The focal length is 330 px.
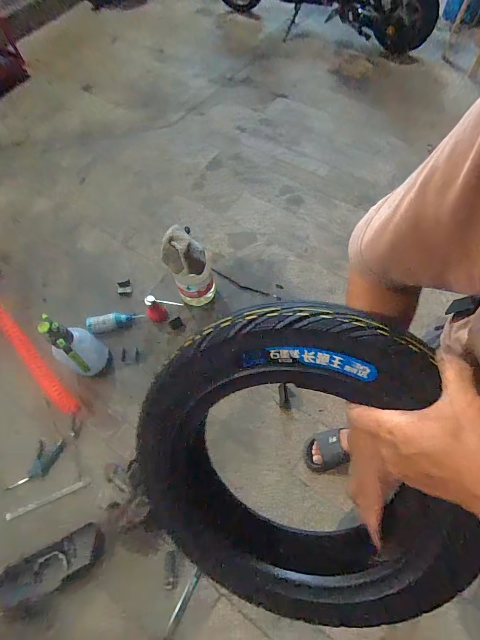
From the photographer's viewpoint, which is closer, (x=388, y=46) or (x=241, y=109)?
(x=241, y=109)

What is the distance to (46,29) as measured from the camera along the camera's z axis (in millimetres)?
1722

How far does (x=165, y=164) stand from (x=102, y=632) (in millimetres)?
1787

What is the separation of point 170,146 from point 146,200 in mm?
348

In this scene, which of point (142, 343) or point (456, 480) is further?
point (142, 343)

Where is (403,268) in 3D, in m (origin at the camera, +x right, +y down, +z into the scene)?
(0.148, -0.046, 0.297)

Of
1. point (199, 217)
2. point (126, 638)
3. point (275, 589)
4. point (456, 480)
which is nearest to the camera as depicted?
point (456, 480)

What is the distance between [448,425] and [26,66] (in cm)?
246.8

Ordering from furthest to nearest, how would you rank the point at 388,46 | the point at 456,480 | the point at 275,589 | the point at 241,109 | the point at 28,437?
the point at 388,46
the point at 241,109
the point at 28,437
the point at 275,589
the point at 456,480

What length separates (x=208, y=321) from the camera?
1.381m

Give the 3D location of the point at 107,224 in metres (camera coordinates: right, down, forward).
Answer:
(-0.661, -0.478, 1.634)

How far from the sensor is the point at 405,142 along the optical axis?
168.1 centimetres

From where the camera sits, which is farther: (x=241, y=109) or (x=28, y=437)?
(x=241, y=109)

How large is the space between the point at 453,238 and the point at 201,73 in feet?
7.661

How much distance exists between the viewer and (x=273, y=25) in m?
1.930

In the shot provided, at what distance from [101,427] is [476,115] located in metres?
1.284

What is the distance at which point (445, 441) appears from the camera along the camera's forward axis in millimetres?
240

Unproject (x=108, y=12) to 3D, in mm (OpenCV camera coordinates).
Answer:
(-750, -1754, 1866)

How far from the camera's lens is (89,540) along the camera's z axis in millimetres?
1015

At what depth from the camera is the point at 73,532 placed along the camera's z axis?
1.020 metres

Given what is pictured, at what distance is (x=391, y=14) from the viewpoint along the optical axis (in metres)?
1.963

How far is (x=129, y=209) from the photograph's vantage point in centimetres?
155.3

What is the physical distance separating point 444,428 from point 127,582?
113.4cm
